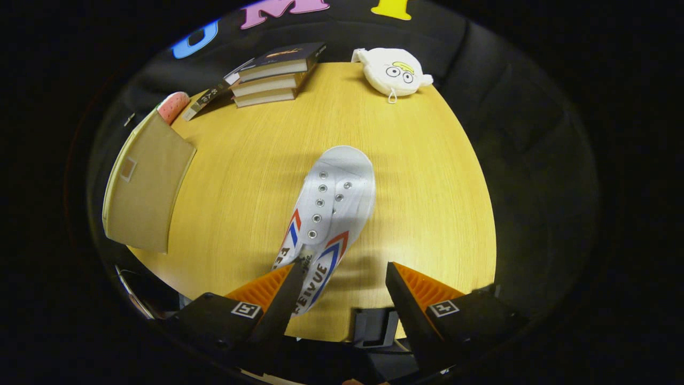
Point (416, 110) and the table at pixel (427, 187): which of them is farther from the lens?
point (416, 110)
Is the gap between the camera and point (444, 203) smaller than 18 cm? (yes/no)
no
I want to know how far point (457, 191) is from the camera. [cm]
roughly 24.8 cm
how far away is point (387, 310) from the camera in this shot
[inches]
roughly 7.1 in
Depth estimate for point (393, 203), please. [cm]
roughly 24.0 cm
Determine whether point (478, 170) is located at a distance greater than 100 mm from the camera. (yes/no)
yes
